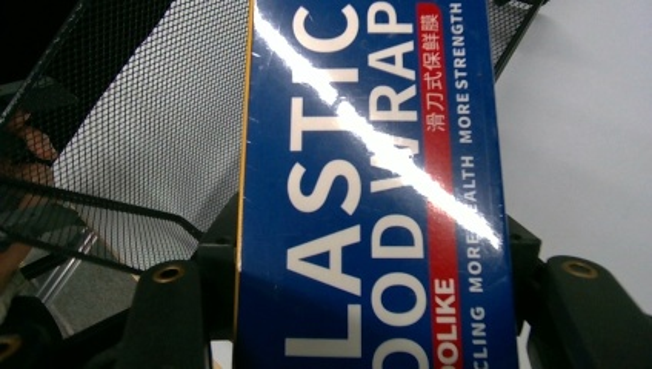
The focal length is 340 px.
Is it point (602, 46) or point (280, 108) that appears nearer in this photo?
point (280, 108)

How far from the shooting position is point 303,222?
0.073 metres

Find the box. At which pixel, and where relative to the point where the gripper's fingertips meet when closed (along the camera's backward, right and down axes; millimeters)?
[369, 185], offset (40, 1, -6)

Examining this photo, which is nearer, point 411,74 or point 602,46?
point 411,74

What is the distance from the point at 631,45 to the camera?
8.97 inches

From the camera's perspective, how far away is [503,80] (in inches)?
9.76

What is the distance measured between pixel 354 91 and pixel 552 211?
0.204m

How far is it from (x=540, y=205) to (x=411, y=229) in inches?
7.68

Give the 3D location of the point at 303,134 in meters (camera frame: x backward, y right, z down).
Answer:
(-0.076, -0.005, -0.011)

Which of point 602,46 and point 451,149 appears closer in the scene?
point 451,149

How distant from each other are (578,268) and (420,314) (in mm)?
37

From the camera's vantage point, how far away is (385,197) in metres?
0.072

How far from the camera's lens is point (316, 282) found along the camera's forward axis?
70mm

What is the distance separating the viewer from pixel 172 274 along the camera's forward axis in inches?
2.90

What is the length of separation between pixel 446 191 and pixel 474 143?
0.012 meters

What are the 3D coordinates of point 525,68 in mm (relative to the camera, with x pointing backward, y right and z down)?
(-245, 147, -86)

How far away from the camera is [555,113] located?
9.12 inches

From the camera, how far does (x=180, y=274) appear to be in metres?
0.072
